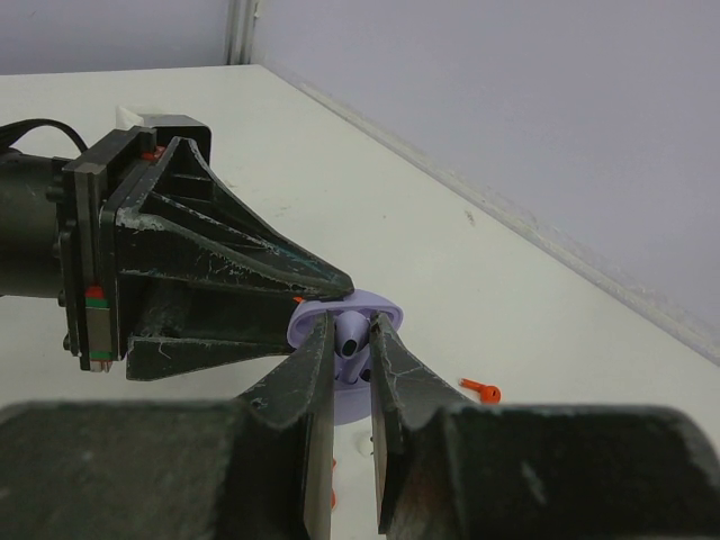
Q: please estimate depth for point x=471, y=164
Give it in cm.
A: roughly 56.2 cm
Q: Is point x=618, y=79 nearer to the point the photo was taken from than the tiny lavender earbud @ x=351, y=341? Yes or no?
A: no
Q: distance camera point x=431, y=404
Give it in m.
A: roughly 0.074 m
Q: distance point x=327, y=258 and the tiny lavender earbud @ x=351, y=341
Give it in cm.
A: roughly 26.6 cm
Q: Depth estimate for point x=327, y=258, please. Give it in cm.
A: roughly 41.1 cm
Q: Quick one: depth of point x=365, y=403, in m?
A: roughly 0.172 m
